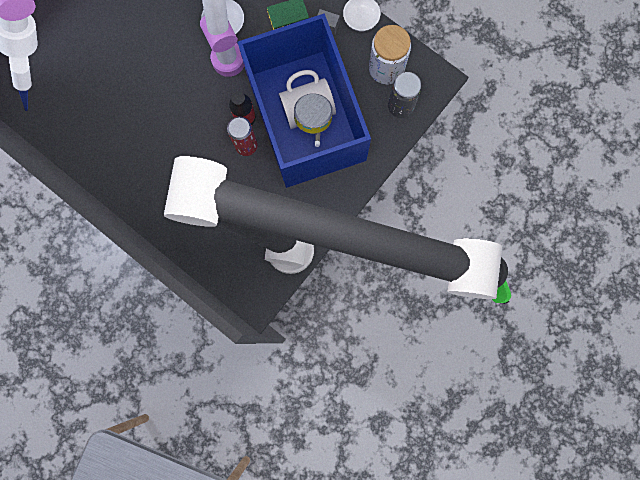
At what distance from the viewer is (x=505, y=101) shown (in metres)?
2.456

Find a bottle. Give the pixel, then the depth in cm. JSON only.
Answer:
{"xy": [242, 107], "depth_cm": 147.1}

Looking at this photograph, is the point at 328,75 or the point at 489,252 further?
the point at 328,75

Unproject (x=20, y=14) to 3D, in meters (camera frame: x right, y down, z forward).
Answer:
(-0.497, -0.375, 1.097)

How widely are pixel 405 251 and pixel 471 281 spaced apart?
0.123 metres

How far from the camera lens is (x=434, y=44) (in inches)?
98.18

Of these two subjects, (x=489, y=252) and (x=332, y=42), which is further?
(x=332, y=42)

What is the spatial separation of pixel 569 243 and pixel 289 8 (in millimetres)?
1370

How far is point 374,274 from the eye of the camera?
2362 mm

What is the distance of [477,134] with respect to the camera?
2.438 metres

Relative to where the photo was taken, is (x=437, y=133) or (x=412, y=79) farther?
(x=437, y=133)

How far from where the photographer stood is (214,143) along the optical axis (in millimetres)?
1569

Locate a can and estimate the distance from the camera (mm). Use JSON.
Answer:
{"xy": [313, 113], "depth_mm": 1437}

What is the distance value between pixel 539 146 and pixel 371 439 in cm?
121.7

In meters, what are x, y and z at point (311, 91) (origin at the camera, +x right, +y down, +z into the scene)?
(-0.019, -0.336, 1.494)

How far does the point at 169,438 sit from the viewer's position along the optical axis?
7.487 ft

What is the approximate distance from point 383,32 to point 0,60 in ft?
3.053

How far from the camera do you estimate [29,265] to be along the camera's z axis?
7.812ft

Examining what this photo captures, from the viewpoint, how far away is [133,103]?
5.207 ft
